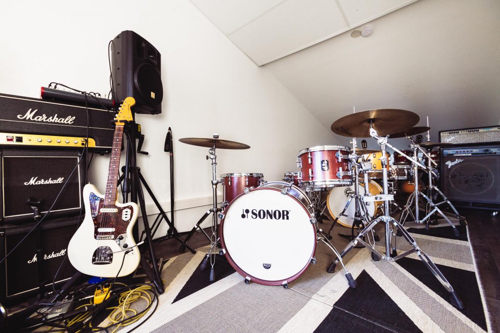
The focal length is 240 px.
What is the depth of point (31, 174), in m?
1.205
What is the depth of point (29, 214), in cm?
118.7
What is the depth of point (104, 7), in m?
1.754
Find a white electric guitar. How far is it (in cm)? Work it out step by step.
Position in the image: (106, 222)
Edges: (100, 275), (127, 97)
Size in pixels = √((127 − 100)² + (275 − 97)²) = 180 px
Actual size ≈ 91.6 cm
Distance from the camera = focal length × actual size ÷ size in pixels = 240 × 91.6 ÷ 180 = 122.1 cm
